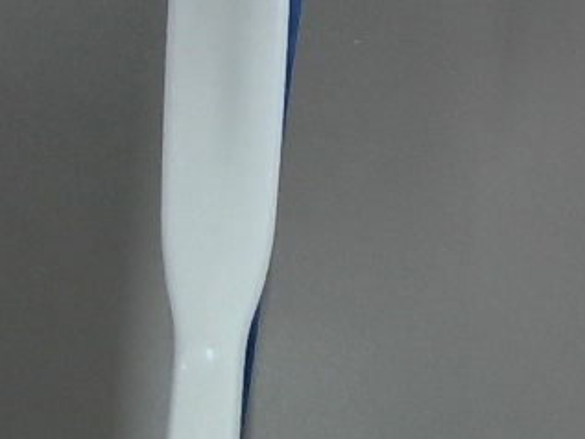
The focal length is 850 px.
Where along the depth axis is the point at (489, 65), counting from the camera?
0.33 meters
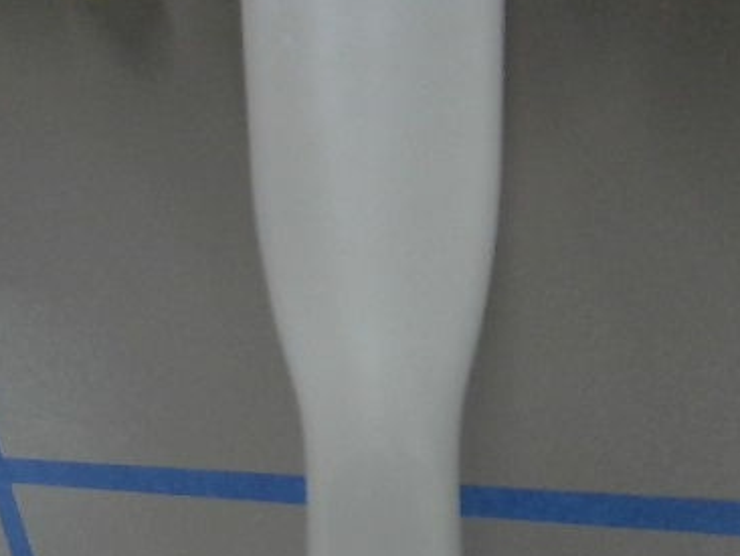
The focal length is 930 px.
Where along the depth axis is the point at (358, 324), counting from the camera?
0.11 meters
